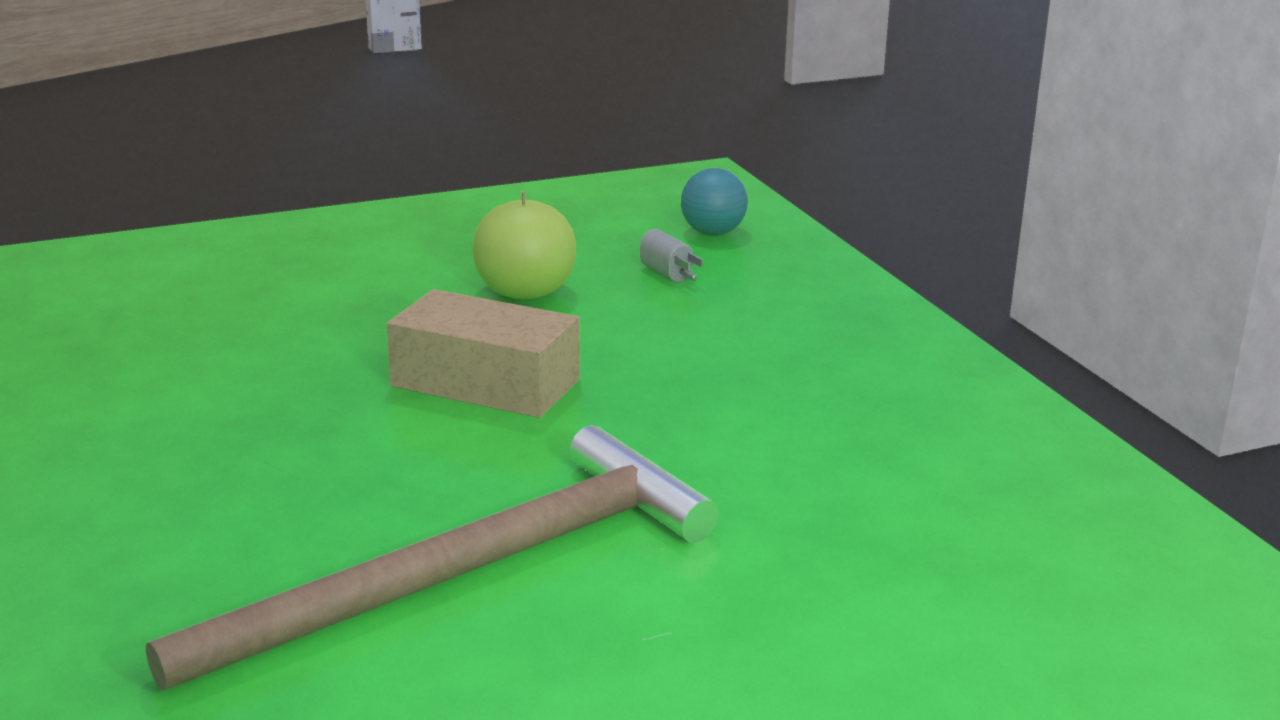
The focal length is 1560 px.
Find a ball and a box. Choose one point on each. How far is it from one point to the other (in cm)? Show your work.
Ball: pixel (714, 201), depth ≈ 128.4 cm
Box: pixel (484, 352), depth ≈ 101.7 cm
Difference across the image ≈ 20.6 cm
Depth difference = 128.4 - 101.7 = 26.7 cm
Straight-line distance = sqrt(difference across the image^2 + depth difference^2) = sqrt(20.6^2 + 26.7^2) = 33.7 cm
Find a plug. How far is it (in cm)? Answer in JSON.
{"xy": [668, 256], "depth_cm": 121.4}
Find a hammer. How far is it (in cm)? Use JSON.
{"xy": [440, 559], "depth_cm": 83.4}
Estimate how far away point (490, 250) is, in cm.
115.7
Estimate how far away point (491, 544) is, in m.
0.852
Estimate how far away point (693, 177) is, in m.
1.301
